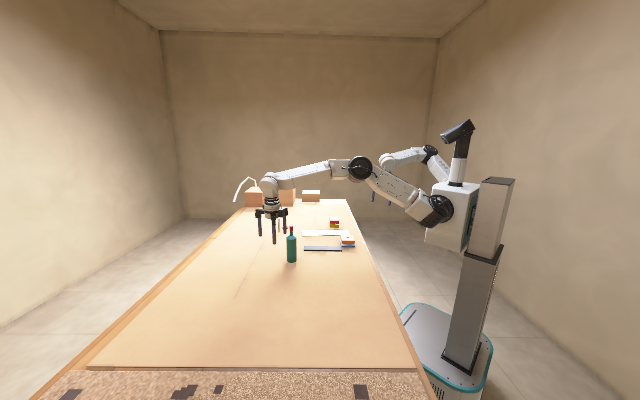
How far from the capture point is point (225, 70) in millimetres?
3320

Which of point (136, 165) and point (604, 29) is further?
point (136, 165)

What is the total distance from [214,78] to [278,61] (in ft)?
3.23

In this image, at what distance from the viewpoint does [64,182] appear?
6.670 feet

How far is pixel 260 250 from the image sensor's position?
4.199 feet

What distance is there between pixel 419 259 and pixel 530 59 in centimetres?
211.9

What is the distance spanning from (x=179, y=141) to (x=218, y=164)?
67.7 centimetres

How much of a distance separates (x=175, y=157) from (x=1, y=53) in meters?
2.04

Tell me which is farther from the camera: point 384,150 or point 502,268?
point 384,150

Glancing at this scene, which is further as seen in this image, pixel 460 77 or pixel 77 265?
pixel 460 77

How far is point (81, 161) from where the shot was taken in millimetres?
2176

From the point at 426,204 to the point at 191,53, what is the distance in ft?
12.79

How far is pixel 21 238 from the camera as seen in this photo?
1.74 metres

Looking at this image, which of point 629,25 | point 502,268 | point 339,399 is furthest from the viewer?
point 502,268

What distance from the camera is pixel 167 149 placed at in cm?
342.1

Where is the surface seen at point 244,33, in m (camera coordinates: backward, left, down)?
(-3.200, 1.069, -2.357)

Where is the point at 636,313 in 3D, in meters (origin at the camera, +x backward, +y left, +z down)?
(-1.217, -1.703, 0.611)

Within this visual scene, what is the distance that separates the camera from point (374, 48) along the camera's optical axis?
3.27 meters

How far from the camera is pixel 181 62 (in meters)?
3.29

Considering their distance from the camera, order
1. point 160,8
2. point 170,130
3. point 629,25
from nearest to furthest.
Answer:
point 629,25, point 160,8, point 170,130

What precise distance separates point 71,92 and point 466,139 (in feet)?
10.55

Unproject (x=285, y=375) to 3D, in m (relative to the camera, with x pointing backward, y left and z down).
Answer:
(-0.597, 0.091, 0.464)

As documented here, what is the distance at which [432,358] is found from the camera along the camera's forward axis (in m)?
1.20
